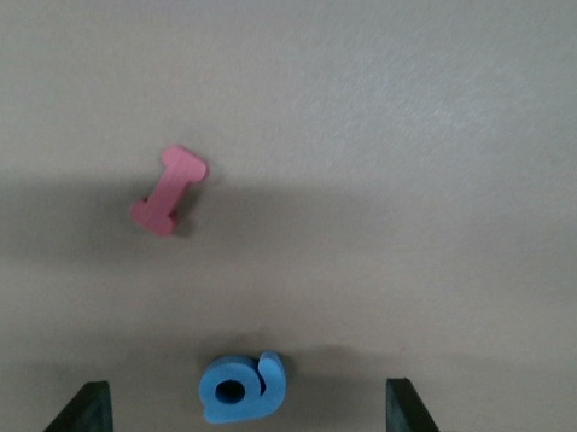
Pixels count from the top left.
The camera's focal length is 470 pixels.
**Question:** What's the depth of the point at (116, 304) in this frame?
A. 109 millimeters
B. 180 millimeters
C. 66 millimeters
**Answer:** B

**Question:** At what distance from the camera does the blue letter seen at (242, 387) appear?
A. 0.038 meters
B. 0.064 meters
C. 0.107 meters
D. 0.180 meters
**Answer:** D

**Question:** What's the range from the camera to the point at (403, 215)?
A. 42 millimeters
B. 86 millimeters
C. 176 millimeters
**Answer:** C

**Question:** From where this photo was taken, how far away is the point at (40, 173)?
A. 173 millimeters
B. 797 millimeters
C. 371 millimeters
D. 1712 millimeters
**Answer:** A

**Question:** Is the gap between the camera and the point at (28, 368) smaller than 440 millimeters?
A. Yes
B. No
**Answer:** A

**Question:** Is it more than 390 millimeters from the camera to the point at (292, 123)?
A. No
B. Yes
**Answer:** A

